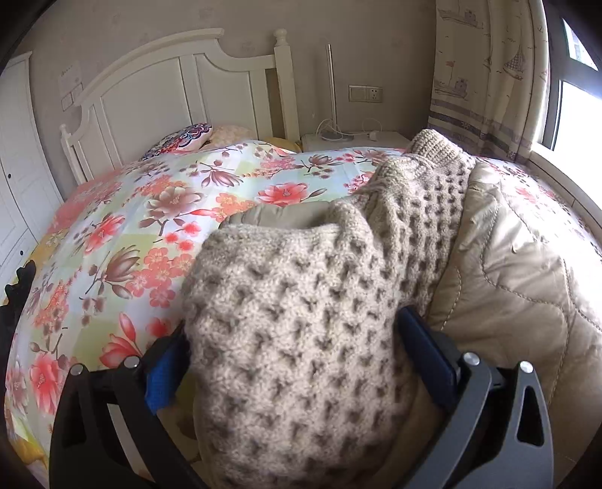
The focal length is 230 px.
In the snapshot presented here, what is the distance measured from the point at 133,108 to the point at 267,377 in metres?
1.368

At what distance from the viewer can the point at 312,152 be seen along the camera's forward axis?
0.448 m

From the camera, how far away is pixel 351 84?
0.882 m

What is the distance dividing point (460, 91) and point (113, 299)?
1.152 meters

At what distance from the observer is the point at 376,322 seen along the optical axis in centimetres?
9.5

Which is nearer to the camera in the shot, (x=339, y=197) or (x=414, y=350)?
(x=414, y=350)

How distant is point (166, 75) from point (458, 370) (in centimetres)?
129.9

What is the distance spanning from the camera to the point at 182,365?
0.081 meters

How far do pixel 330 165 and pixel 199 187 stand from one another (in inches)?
8.87

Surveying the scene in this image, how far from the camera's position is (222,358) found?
0.068 metres

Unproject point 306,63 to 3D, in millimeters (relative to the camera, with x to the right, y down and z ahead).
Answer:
(28, -828, 807)

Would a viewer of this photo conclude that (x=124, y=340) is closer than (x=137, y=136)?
Yes

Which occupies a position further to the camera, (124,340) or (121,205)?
(121,205)

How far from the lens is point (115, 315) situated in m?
0.153

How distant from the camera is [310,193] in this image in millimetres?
326

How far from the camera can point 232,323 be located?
0.072 meters

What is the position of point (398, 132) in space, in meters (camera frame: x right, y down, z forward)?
(0.513, -0.602, 1.038)

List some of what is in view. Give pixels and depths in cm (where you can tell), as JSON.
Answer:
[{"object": "floral bed", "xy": [158, 211], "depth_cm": 25.1}, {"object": "quilted coat", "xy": [519, 271]}]
